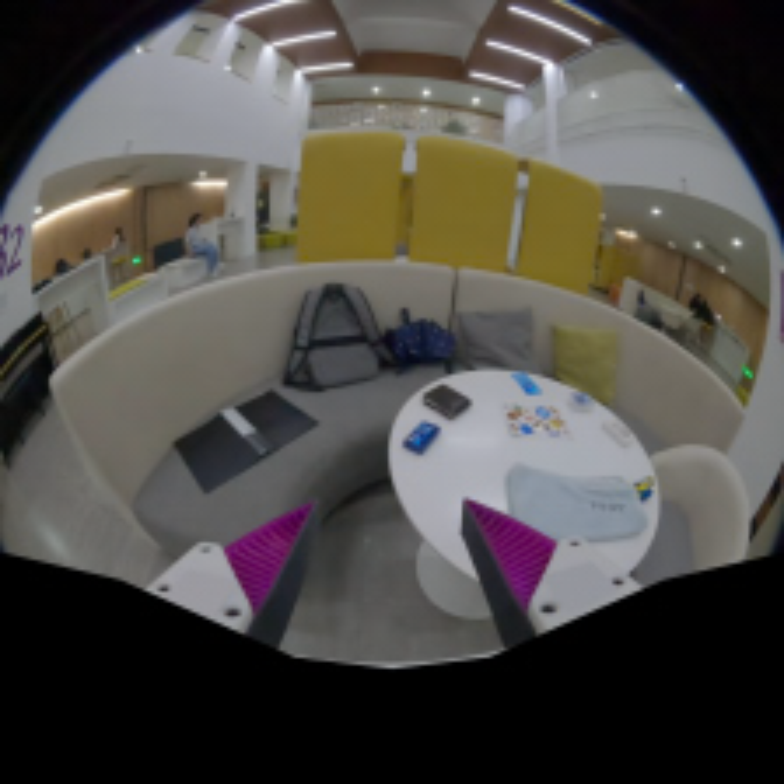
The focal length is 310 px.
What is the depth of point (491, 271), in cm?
158.5
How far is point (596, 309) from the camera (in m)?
1.37
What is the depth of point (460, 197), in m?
1.35
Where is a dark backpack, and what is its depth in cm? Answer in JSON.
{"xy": [337, 341], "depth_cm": 134.2}
